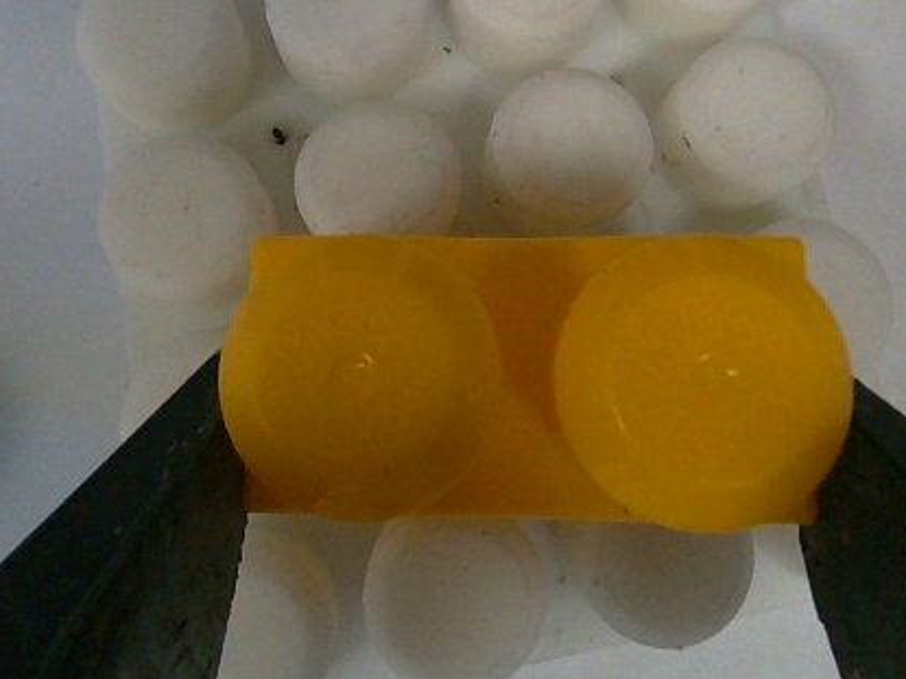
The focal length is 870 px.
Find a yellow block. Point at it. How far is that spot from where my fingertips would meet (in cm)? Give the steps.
Where the fingertips would meet: pixel (518, 380), depth ≈ 10.2 cm
Yellow block: pixel (492, 378), depth ≈ 8.2 cm
Forward = object depth - fingertip depth = 8.2 - 10.2 = -2.0 cm
Right of the fingertips ≈ -0.4 cm
Down from the fingertips ≈ -0.4 cm
Distance = √(forward² + right² + down²) = √((-2.0)² + (-0.4)² + (-0.4)²) = 2.1 cm
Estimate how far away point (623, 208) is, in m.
0.145
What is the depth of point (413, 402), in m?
0.079
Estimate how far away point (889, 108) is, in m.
0.177
